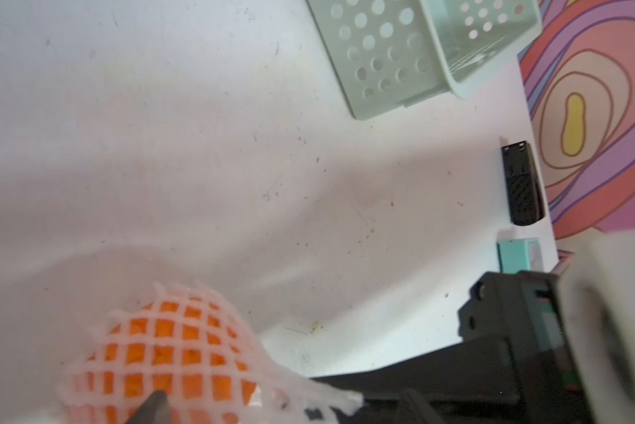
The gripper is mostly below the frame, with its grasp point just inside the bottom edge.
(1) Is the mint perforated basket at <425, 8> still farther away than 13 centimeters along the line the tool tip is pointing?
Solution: yes
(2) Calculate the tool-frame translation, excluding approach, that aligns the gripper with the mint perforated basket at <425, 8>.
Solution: right 0.083 meters, up 0.105 meters
